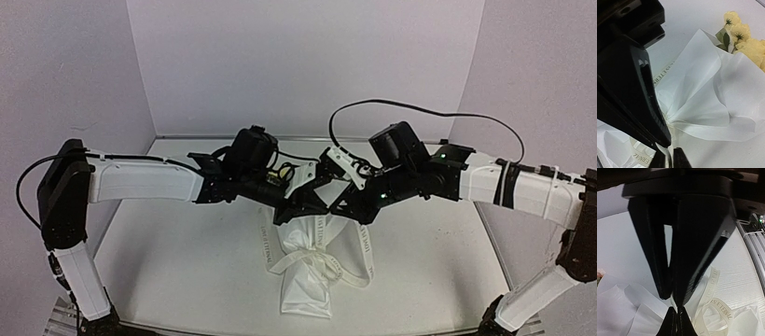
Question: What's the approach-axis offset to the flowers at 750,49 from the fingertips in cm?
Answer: ~16.0 centimeters

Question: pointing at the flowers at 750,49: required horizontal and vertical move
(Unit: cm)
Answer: 14.9 centimeters to the right / 5.1 centimeters up

